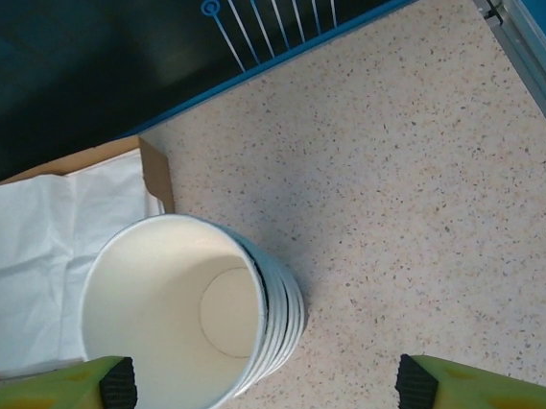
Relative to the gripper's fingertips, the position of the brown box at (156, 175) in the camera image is higher.
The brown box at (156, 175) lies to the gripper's left.
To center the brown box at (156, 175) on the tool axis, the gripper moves 108 mm to the left and 44 mm down.
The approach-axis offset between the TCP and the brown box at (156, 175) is 304 mm.
